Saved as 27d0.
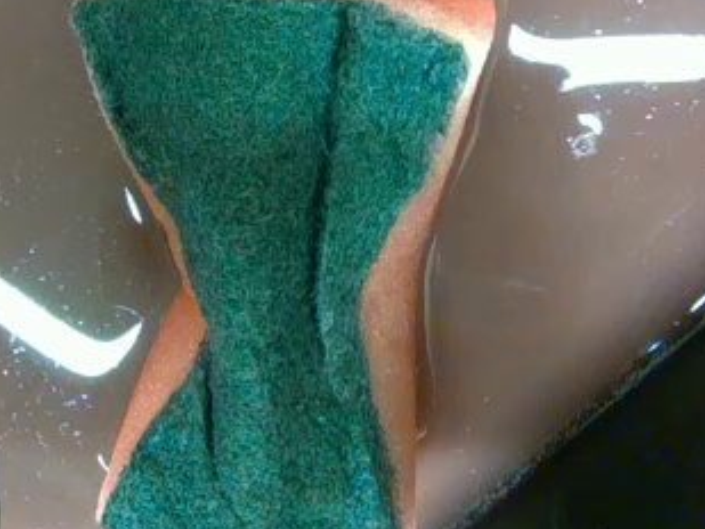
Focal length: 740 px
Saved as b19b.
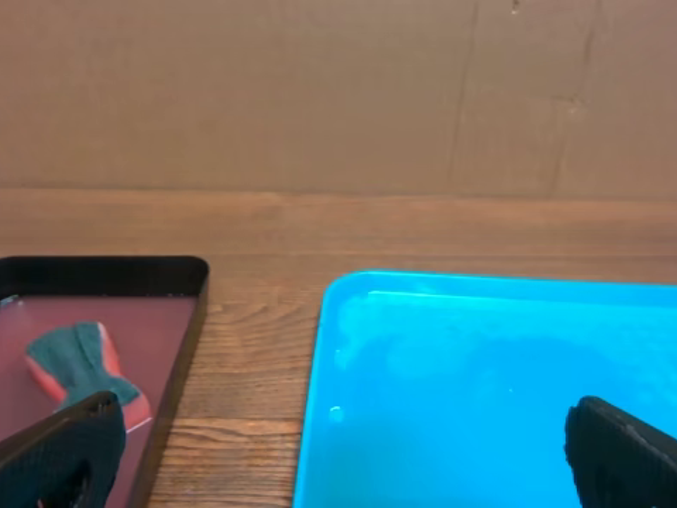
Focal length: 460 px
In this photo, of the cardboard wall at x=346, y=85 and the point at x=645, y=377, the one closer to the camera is the point at x=645, y=377.
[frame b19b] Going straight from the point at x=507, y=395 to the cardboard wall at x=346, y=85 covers 398 millimetres.
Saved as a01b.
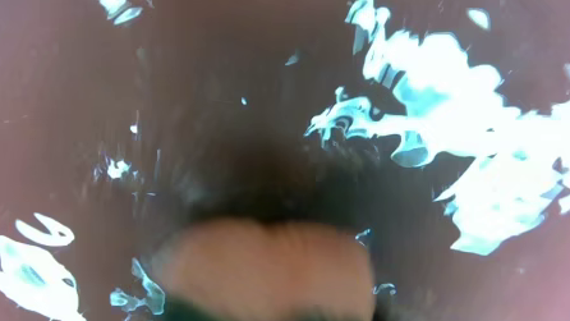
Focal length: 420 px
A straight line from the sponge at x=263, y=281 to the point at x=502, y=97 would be 57 millimetres long.
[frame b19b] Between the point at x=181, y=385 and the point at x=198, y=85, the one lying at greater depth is the point at x=198, y=85.
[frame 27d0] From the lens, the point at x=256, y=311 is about 99 millimetres away.
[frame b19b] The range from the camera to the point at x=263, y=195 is 595 millimetres.
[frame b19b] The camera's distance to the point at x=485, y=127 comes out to 576 millimetres.
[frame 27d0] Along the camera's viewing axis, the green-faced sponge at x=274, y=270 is 97 millimetres out.
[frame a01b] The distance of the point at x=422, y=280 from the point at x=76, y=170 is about 73 millimetres.
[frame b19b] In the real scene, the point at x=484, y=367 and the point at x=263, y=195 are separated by 368 millimetres, point to point.
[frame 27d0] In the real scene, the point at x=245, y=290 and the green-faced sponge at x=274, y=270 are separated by 5 millimetres, point to point.
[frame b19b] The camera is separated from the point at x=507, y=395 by 311 millimetres.
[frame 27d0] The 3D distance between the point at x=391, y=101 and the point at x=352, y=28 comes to 10 millimetres.
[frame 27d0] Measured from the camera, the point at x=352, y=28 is 83 millimetres away.
